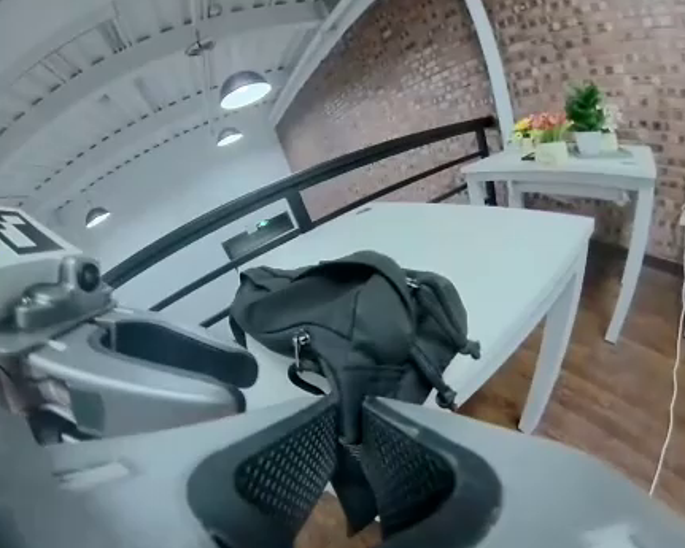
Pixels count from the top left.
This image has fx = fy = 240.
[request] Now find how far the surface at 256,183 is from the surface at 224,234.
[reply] roughly 1.40m
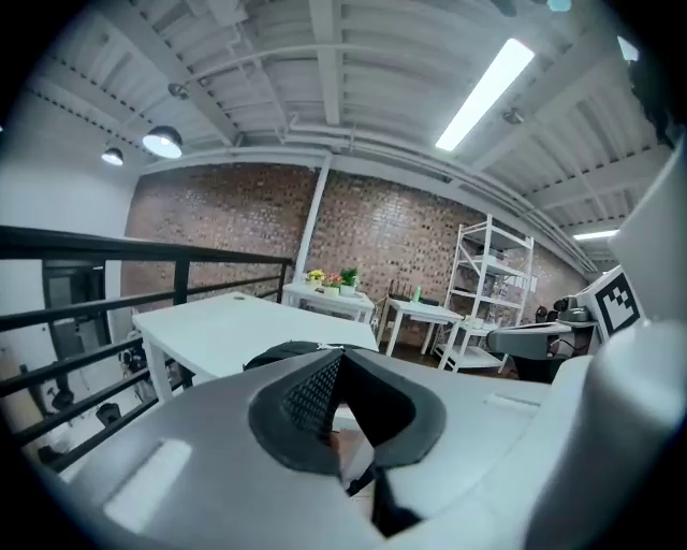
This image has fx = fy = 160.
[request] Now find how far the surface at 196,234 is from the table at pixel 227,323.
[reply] roughly 2.83m
